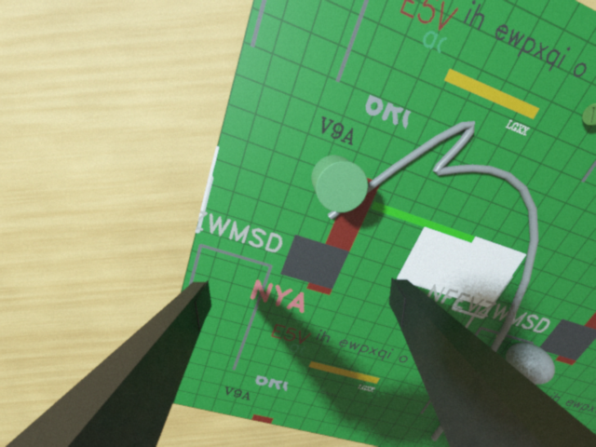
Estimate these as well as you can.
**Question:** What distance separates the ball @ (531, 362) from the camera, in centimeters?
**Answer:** 18.9

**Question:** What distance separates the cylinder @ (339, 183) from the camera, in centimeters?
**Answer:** 13.4

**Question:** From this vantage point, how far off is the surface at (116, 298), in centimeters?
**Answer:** 18.7

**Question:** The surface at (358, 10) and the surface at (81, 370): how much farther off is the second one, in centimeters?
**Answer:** 7.1

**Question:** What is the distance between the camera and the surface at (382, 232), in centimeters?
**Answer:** 17.5

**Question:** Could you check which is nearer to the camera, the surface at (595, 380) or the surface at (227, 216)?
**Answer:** surface at (227, 216)

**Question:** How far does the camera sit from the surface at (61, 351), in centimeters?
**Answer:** 20.0

